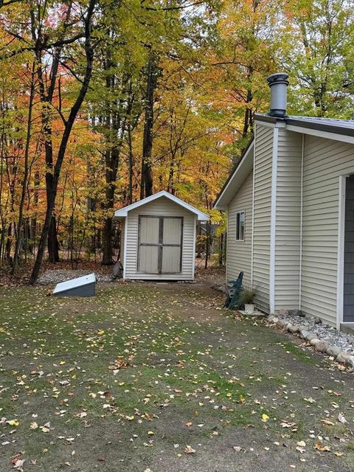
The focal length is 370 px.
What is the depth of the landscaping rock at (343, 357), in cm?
453.1
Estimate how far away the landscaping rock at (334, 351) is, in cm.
480.9
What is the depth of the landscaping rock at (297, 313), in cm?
700.6
